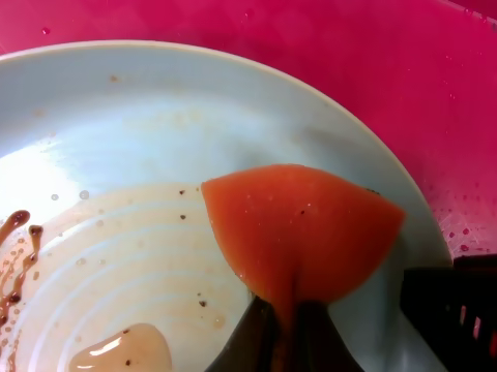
Prompt: What width must the gripper clear to close on the orange sponge near 303,233, in m?
Response: 0.043 m.

